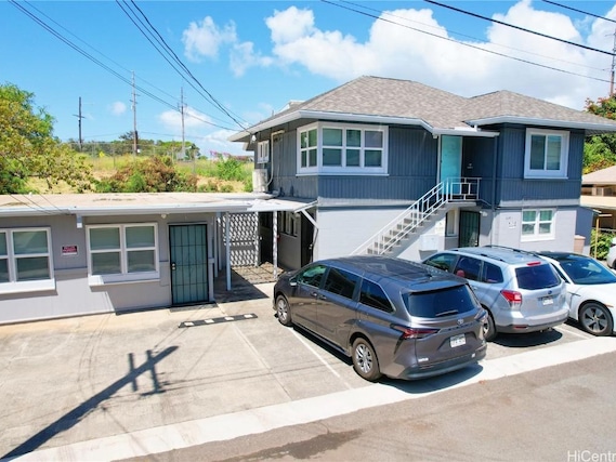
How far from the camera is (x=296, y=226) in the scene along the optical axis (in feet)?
53.4

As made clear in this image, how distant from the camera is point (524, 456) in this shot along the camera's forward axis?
518 cm

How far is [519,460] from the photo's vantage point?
201 inches

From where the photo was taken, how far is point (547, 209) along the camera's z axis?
52.4 feet

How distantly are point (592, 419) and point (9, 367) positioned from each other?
938 cm

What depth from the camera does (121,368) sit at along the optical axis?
7.70 meters

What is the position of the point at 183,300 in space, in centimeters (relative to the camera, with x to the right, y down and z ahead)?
(-329, 183, 1157)

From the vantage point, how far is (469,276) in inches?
369

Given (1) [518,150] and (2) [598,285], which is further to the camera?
(1) [518,150]

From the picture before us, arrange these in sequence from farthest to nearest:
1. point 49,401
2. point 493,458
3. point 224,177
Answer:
point 224,177, point 49,401, point 493,458

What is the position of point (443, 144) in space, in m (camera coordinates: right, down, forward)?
(4.79, -3.06, 15.42)

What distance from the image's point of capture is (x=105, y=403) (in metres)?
6.49

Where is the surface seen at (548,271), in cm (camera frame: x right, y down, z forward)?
(484, 81, 877)

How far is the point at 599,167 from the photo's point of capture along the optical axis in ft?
100

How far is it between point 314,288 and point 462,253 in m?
3.58

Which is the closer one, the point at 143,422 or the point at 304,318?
the point at 143,422

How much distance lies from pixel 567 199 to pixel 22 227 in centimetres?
1751

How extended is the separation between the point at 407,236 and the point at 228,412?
9.53 m

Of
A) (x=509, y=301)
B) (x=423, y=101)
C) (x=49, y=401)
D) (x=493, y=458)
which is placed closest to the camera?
(x=493, y=458)

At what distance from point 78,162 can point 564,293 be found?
26089 millimetres

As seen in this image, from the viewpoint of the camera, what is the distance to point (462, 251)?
32.4 feet

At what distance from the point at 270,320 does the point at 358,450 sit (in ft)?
17.3

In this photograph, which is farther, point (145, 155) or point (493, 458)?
point (145, 155)
